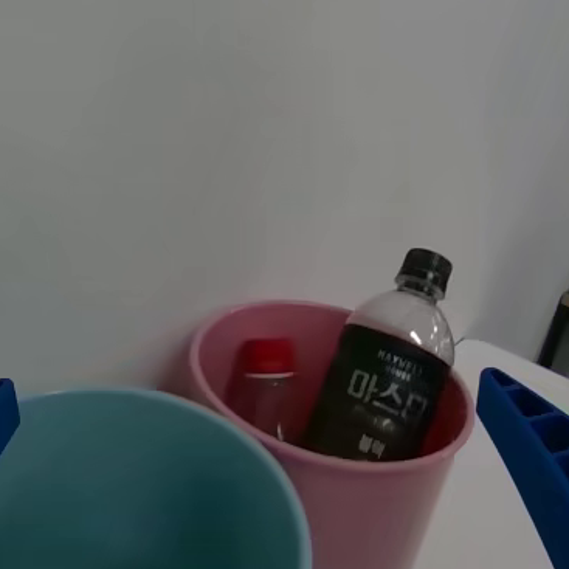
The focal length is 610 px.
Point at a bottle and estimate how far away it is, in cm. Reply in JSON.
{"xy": [388, 374], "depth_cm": 34.1}
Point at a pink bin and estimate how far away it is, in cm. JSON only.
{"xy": [365, 532], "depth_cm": 30.2}
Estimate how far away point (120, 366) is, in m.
0.349
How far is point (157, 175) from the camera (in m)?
0.322
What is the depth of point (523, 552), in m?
0.534
